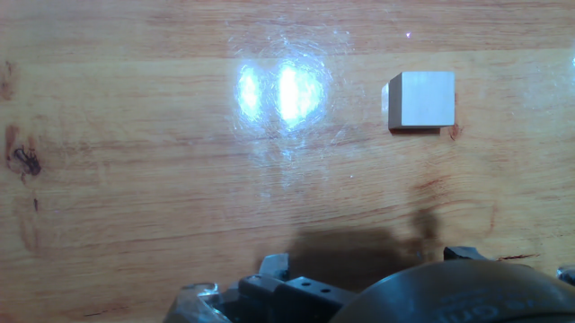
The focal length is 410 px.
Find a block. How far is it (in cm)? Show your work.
Position in the image: (422, 90)
Opposite edges: (389, 100), (454, 100)
Size in pixels = 454 - 389 = 65 px
Physical size ≈ 6.0 cm
Distance from the camera = focal length · physical size / size in pixels = 410 · 6.0 / 65 = 37.8 cm
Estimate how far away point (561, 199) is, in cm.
42.7
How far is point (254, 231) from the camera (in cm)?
42.9
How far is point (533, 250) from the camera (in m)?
0.43
